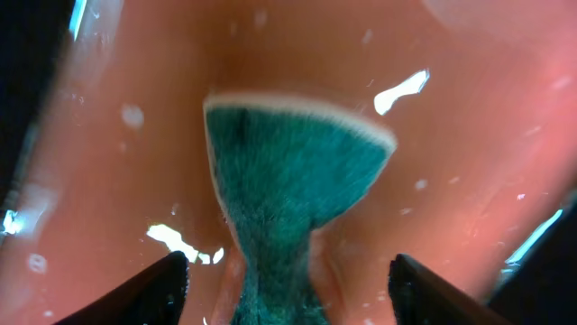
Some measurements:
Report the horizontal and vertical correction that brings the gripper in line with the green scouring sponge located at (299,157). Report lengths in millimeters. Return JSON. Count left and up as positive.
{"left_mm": -4, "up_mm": 34}
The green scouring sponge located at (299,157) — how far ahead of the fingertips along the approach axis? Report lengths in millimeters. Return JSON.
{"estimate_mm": 12}
